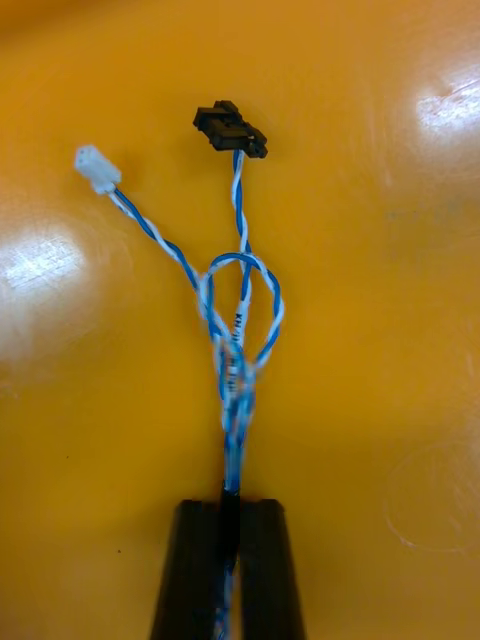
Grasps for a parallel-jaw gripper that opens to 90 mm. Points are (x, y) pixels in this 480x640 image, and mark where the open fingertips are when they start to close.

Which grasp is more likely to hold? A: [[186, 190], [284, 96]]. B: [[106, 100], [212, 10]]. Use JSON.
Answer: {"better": "A", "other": "misses"}

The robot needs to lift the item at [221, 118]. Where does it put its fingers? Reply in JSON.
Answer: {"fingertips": [[177, 195], [287, 83]]}

